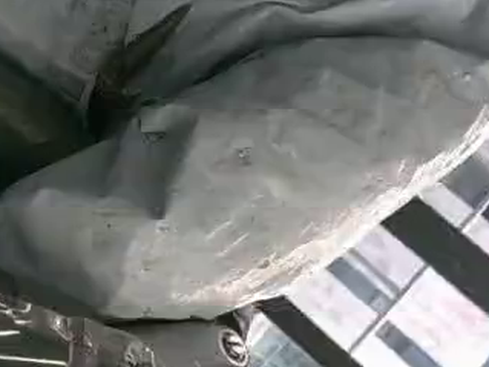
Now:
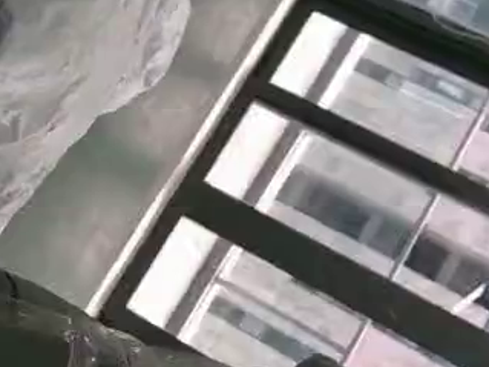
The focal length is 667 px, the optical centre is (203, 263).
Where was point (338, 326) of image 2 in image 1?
[397, 262]
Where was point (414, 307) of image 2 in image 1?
[478, 261]
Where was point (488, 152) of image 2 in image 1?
out of view
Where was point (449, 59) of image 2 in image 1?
out of view
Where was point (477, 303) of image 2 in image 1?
out of view
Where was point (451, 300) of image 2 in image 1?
out of view
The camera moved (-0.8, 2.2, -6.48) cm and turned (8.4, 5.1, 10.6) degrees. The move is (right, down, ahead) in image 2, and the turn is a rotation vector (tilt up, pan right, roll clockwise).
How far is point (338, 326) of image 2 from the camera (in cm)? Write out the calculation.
Match in image 1: (397, 262)
Lens distortion: small
Corrected for the turn = (397, 262) rotated by (-8.4, -5.1, -10.6) degrees = (341, 329)
Shift in x = 341 - 338 = 3 px, too small to triangulate
Estimated depth: about 279.8 cm
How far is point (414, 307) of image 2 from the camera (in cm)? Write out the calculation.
Match in image 1: (478, 261)
Lens distortion: small
Corrected for the turn = (478, 261) rotated by (-8.4, -5.1, -10.6) degrees = (416, 313)
Shift in y = 313 - 307 = 6 px, too small to triangulate
Estimated depth: about 274.0 cm
